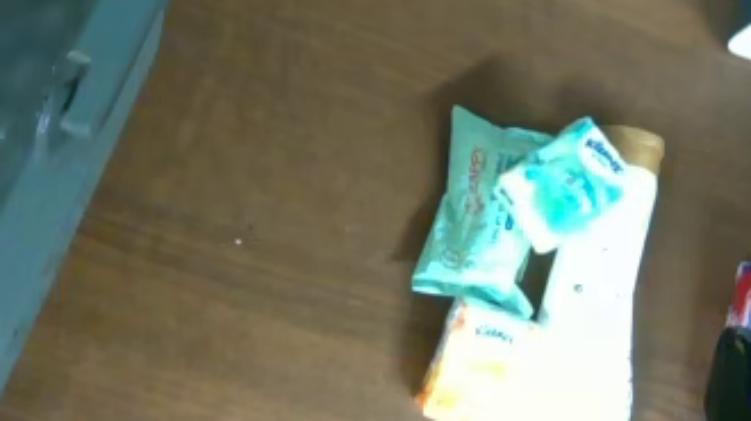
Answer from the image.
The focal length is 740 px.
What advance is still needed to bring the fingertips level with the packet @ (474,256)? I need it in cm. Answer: That'd be 30.3 centimetres.
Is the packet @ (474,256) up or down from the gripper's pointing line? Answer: Shift down.
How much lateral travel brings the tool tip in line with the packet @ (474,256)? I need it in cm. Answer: My estimate is 7.9 centimetres to the right.
